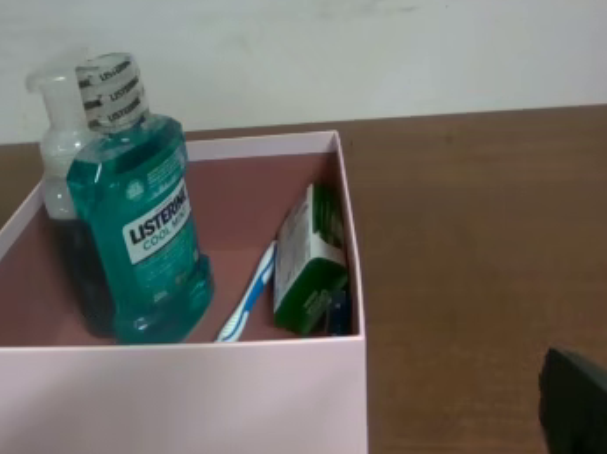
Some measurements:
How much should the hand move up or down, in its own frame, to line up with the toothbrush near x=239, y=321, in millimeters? down: 156
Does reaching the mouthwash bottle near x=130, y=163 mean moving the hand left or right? left
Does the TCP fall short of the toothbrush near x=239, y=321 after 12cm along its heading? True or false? True.
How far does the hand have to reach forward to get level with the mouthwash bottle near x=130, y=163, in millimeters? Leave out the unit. 193
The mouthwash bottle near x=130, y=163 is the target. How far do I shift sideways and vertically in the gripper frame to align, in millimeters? left: 55, down: 41
